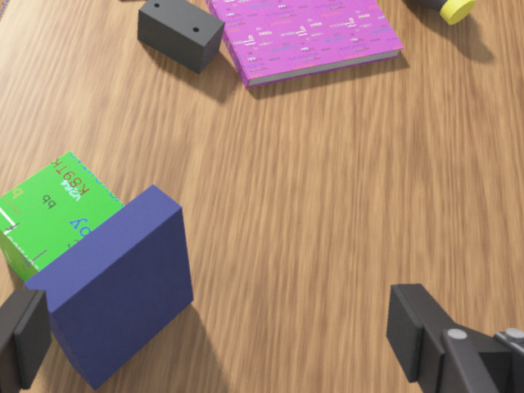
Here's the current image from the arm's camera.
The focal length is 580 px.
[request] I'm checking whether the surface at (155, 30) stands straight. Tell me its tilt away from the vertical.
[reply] 0 deg
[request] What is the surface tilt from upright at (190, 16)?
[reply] 90 deg
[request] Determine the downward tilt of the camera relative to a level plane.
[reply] 59 deg
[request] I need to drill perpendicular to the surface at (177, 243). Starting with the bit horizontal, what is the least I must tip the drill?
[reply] 15 deg
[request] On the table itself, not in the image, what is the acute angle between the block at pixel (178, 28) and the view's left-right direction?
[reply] 28 deg
